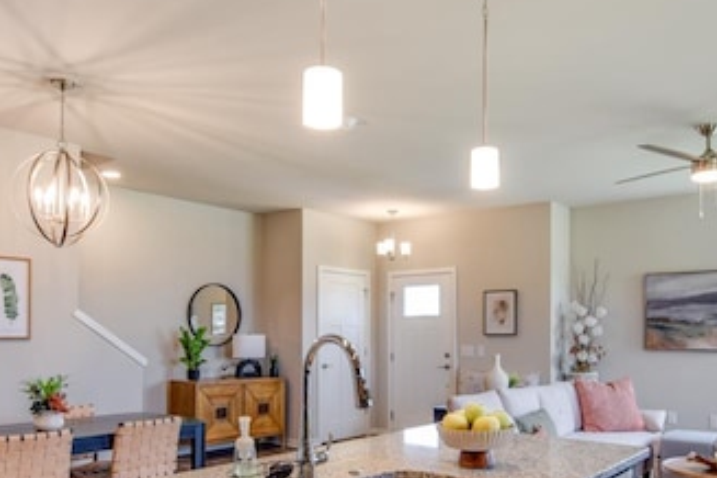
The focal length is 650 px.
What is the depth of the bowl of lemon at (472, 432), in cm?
206.2
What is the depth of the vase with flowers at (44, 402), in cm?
363.3
